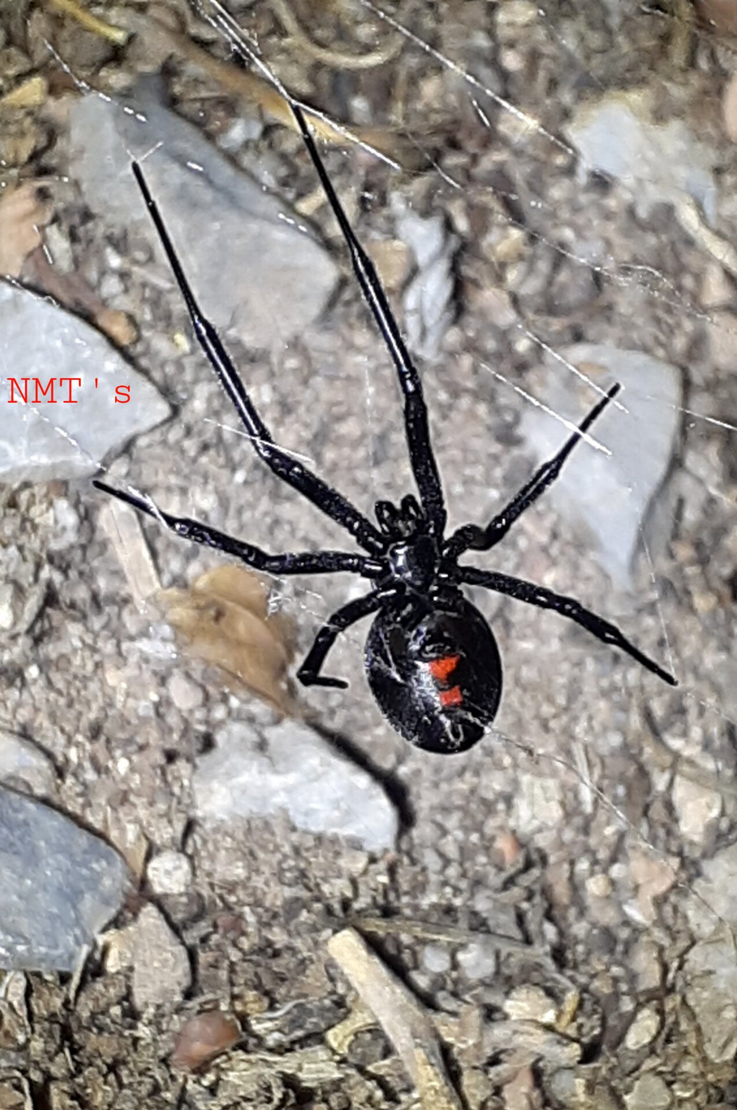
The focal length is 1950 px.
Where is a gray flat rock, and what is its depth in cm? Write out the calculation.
Position in the image: (203, 217)
Endpoints: (79, 101), (314, 319)
Apparent size = √((314 - 79)² + (319 - 101)²) = 321 px
Physical size ≈ 1.9 cm
Depth = focal length · physical size / apparent size = 1950 · 1.9 / 321 = 11.5 cm
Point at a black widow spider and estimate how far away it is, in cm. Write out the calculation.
Position in the image: (401, 553)
Endpoints: (139, 166), (489, 721)
Apparent size = √((489 - 139)² + (721 - 166)²) = 656 px
Physical size ≈ 3.7 cm
Depth = focal length · physical size / apparent size = 1950 · 3.7 / 656 = 11.0 cm
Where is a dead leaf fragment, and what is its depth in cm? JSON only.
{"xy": [236, 631], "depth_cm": 11.2}
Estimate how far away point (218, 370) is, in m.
0.110
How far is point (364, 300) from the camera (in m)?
0.112
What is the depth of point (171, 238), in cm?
11.2
